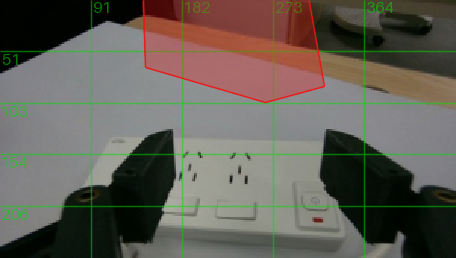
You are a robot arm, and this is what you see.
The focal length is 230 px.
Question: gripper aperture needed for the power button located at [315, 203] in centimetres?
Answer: 1.3 cm

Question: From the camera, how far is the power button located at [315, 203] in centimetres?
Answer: 17.0 cm

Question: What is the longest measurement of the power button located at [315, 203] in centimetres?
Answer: 1.8 cm

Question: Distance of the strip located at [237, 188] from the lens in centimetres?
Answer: 18.6 cm

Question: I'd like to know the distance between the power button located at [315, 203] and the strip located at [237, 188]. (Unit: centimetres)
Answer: 5.9 cm

